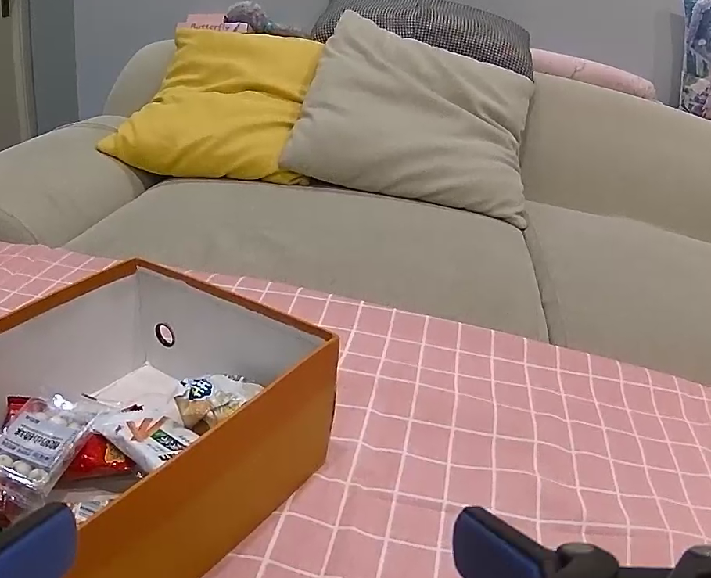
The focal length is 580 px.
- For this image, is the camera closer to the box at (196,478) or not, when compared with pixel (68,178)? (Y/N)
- Y
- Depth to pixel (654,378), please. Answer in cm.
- 60.2 centimeters
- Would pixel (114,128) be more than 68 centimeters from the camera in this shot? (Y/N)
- Y
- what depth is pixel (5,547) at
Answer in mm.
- 83 millimeters
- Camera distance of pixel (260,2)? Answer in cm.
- 136.8 centimeters
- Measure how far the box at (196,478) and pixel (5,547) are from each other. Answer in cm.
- 21.2 centimeters
